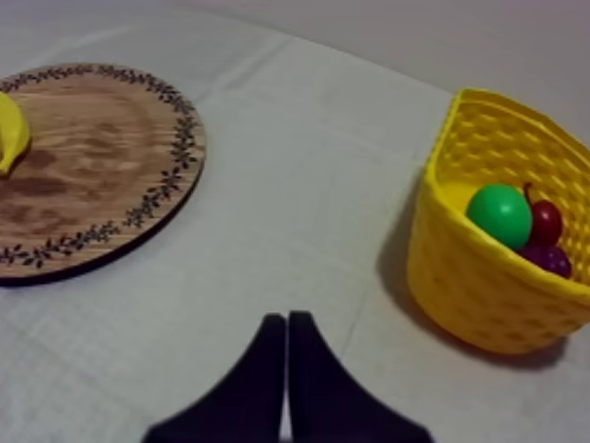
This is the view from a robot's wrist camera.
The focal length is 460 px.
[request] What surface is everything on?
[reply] A pale, whitish tabletop or cloth
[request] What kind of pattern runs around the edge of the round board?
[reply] Leaves
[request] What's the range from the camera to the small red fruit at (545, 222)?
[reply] About 379 mm.
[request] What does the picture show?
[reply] A dark gripper points over a pale surface holding a round wooden board with a yellow banana-like item on it and a yellow basket containing green, red and purple fruit-like items.
